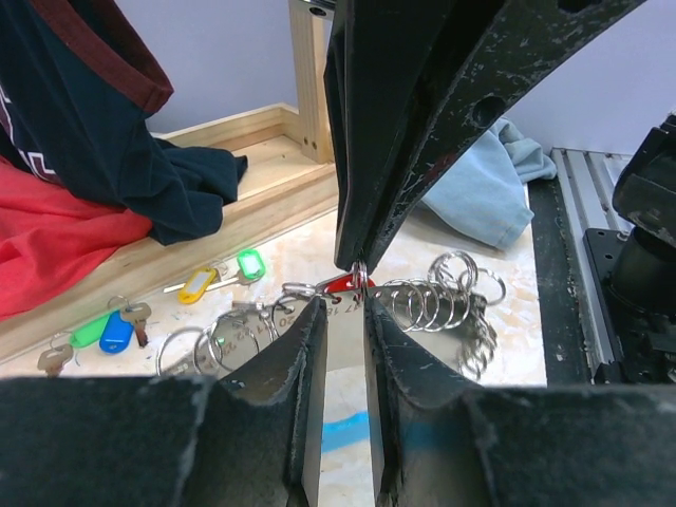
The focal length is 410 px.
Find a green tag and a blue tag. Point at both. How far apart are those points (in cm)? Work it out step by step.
Green tag: pixel (249, 261), depth ≈ 41.6 cm
Blue tag: pixel (118, 332), depth ≈ 34.3 cm
Gap across the image ≈ 11.1 cm
Depth gap = 41.6 - 34.3 = 7.3 cm
Total distance = √(gap across the image² + depth gap²) = √(11.1² + 7.3²) = 13.3 cm
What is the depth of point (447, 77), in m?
0.094
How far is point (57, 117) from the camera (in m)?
0.275
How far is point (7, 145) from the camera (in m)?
0.407
